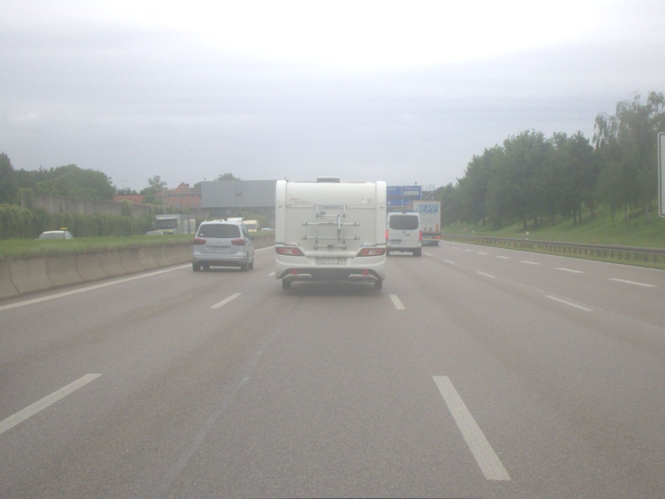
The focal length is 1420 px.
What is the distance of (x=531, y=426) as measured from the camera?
36.2 ft

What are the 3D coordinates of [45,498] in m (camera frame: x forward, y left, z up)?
(8.02, 1.61, -1.38)

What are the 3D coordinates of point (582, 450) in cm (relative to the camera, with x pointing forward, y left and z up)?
(986, -173, -138)

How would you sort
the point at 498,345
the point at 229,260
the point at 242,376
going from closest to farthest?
1. the point at 242,376
2. the point at 498,345
3. the point at 229,260

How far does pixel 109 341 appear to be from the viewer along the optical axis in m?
18.4

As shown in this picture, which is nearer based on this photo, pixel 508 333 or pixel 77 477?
pixel 77 477

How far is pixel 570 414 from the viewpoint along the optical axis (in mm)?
11791

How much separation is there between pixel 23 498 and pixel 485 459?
120 inches

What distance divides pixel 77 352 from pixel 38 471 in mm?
8106

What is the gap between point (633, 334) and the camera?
2036 cm

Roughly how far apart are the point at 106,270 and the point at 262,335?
1965 centimetres

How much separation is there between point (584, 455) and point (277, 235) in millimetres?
21023

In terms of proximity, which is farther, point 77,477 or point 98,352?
point 98,352

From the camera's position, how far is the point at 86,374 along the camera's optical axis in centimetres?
1451

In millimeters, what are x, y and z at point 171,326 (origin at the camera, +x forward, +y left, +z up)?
(21262, 2393, -1136)

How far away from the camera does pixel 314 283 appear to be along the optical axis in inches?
1300

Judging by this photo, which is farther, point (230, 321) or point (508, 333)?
point (230, 321)

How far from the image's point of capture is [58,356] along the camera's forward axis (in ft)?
53.3

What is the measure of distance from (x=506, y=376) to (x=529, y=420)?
3316mm

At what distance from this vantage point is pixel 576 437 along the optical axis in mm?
10344

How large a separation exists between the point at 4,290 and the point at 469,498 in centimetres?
2096

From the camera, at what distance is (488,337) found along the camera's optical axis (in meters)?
19.6

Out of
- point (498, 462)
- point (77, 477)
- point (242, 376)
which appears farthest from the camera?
point (242, 376)
